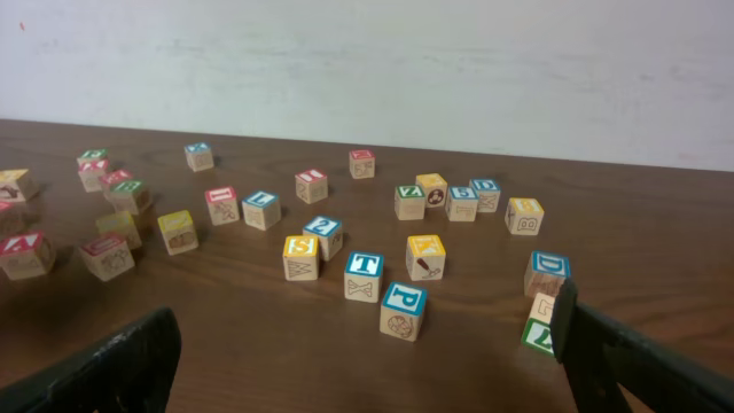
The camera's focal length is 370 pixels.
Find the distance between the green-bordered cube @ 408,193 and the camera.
42.2 cm.
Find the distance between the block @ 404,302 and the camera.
28.1 cm.
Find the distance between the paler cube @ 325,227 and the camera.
36.4 cm.
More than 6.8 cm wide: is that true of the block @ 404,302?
No.
